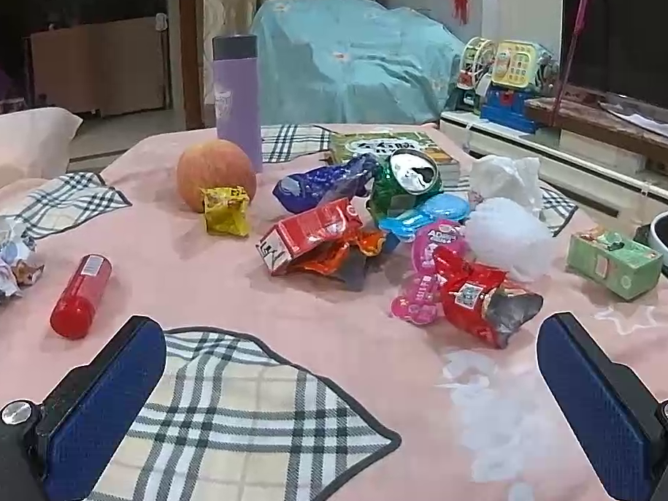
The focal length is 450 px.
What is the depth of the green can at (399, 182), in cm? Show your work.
Physical size ≈ 7.6 cm
Edges: (369, 200), (434, 162)
Size in pixels = √((434 - 369)² + (200 - 162)²) = 75 px
Distance = focal length · physical size / size in pixels = 450 · 7.6 / 75 = 45.6 cm
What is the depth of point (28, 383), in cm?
22.8
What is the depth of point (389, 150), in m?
0.64
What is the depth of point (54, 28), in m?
2.96
